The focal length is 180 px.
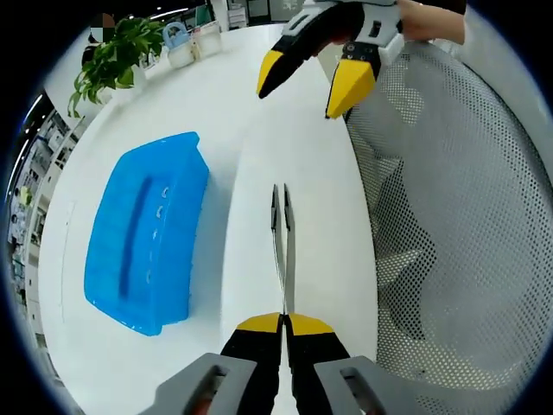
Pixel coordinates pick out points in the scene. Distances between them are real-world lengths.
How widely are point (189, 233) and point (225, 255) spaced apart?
38mm

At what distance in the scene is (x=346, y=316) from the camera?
0.126 m

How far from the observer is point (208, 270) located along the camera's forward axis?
0.468 ft

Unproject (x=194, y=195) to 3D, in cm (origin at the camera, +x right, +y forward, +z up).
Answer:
(-8.4, 14.9, 2.5)

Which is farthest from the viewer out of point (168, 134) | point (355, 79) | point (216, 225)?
point (168, 134)

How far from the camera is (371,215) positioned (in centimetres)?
18.7

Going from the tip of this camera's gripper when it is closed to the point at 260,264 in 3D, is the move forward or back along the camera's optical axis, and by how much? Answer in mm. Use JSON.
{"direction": "forward", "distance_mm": 28}

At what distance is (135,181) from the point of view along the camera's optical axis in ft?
0.526

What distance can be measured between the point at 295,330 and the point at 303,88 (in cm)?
31.5

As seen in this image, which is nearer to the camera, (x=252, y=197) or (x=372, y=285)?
(x=372, y=285)

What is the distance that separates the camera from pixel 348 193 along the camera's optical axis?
164 millimetres

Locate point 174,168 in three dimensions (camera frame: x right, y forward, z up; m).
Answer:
(-0.125, 0.168, 0.062)

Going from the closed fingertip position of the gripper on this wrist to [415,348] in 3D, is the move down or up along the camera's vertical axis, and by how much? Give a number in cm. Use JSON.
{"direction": "down", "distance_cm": 4.9}

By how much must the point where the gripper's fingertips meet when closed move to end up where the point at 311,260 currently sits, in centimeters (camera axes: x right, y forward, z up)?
(1.6, 2.8, 2.9)

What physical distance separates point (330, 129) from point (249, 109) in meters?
0.118

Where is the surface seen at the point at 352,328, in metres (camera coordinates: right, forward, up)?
(0.052, 0.122, -0.084)

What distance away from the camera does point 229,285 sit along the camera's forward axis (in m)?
0.138

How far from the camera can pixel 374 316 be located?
12.4 centimetres

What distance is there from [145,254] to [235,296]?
0.357 feet

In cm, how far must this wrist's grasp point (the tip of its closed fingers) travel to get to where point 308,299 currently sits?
2.1

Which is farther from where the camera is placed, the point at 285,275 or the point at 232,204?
the point at 232,204

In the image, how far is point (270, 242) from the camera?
0.492ft

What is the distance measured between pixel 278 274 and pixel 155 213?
14.8 centimetres

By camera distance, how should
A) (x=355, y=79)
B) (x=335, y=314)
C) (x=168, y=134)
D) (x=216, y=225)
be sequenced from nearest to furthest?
(x=355, y=79), (x=335, y=314), (x=216, y=225), (x=168, y=134)

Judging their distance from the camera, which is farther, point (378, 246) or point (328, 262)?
point (378, 246)

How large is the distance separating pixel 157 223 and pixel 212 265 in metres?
0.082

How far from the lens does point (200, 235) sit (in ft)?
0.505
